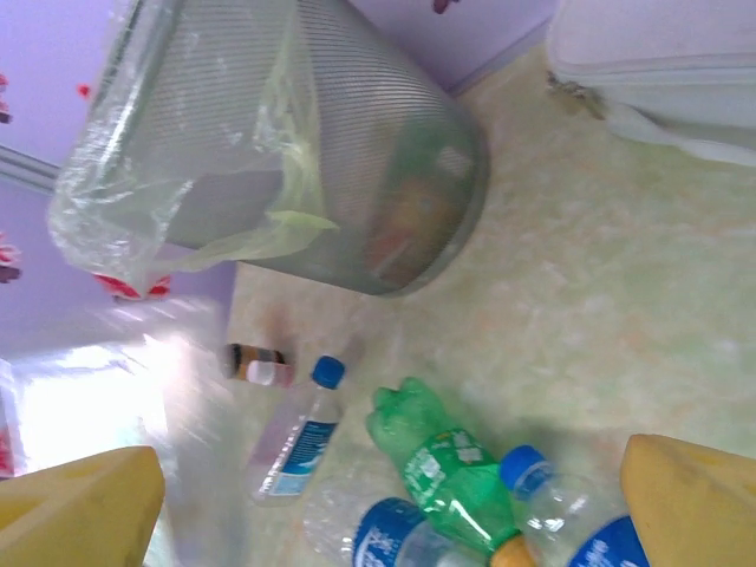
If this photo were flipped top to bottom, which half would the blue-capped bottle at (575, 526) appear in, right or left? right
From which side of the photo should a sideways-moving cover start so that the blue-capped bottle at (575, 526) stays visible longer than the green bottle at (450, 475), left or right? left
